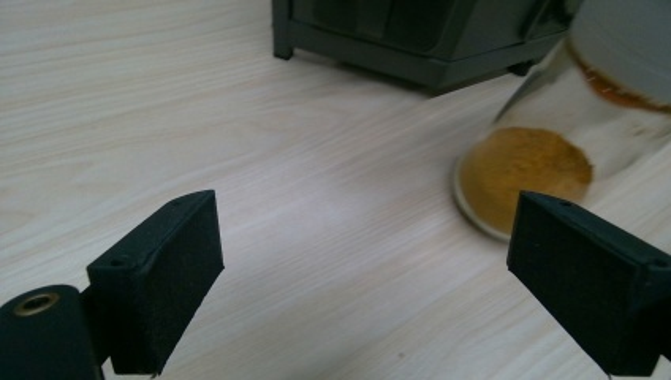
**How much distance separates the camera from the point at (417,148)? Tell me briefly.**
Looks like 21.7 centimetres.

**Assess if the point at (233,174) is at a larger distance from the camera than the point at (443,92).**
no

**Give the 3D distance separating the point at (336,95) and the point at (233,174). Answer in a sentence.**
It comes to 9.3 centimetres.

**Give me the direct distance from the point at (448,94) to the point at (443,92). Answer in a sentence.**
That's roughly 0.4 centimetres.

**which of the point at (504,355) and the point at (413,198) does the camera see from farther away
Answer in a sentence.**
It's the point at (413,198).

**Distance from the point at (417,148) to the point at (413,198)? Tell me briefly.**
roughly 3.9 centimetres

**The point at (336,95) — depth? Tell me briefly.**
Roughly 23.4 centimetres from the viewpoint.

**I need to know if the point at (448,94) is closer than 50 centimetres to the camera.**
yes

